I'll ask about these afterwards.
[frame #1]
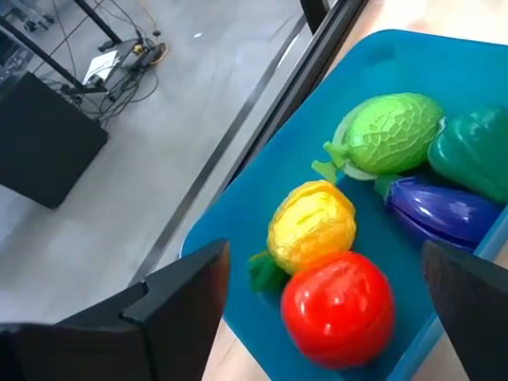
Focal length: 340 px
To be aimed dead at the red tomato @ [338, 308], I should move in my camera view down.
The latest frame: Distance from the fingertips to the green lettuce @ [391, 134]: 4.5 in.
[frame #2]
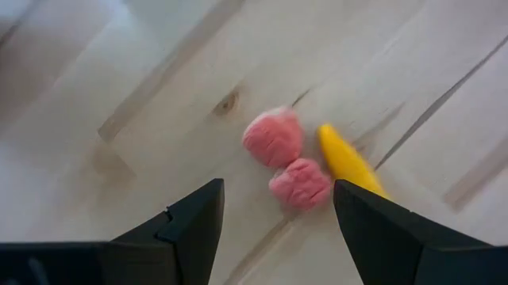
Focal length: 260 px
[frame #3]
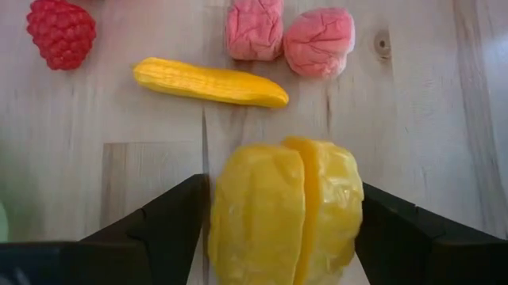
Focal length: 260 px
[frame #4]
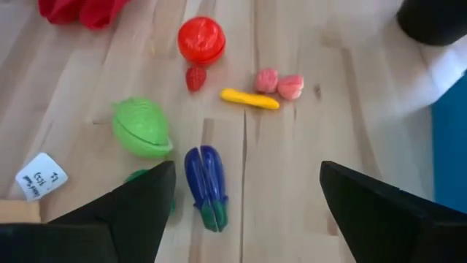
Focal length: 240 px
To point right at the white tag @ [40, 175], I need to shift 7.8 in left and 2.6 in down.
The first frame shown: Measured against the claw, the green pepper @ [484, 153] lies right.
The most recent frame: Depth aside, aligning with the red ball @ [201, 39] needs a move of 1.7 in left and 2.3 in up.
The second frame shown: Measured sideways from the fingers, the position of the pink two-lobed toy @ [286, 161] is 0.2 in right.
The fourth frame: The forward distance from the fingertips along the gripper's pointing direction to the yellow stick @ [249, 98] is 6.1 in.
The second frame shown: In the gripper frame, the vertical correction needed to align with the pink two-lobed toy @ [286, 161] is 0.2 in up.
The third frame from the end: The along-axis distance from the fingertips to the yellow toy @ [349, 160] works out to 0.9 in.
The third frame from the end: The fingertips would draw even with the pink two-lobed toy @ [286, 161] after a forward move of 0.7 in.
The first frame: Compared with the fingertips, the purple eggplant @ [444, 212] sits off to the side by 2.6 in right.
